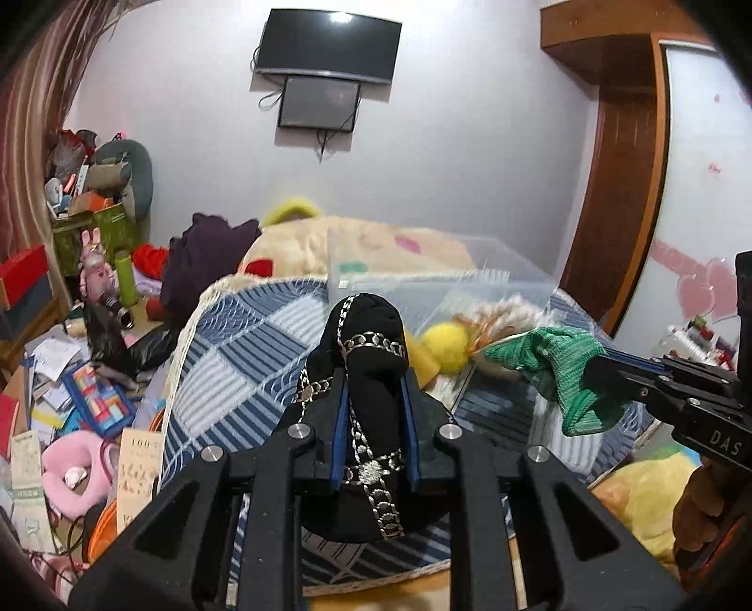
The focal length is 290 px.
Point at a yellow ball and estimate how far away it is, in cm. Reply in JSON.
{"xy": [447, 340], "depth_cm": 23.9}
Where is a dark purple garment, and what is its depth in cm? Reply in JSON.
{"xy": [210, 251], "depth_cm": 65.6}
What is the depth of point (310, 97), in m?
1.156
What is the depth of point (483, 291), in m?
0.271
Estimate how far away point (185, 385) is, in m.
0.219
